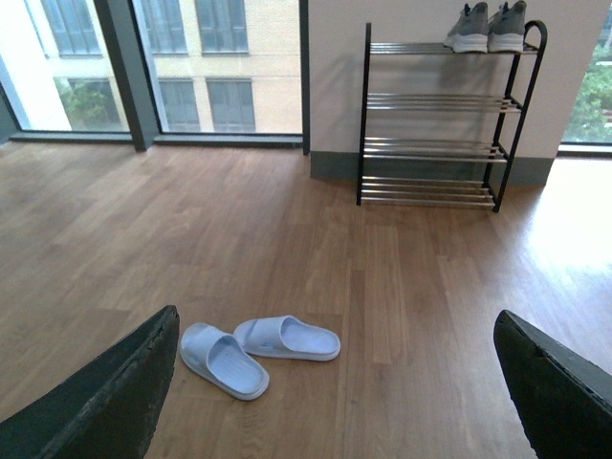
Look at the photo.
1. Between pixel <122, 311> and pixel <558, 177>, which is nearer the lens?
pixel <122, 311>
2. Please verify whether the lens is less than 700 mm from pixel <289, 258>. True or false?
false
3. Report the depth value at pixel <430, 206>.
1344 mm
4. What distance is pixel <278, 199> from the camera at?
1401 mm
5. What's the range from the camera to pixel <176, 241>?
1181 mm
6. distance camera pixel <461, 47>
1141 mm
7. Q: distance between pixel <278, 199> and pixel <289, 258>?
381 mm
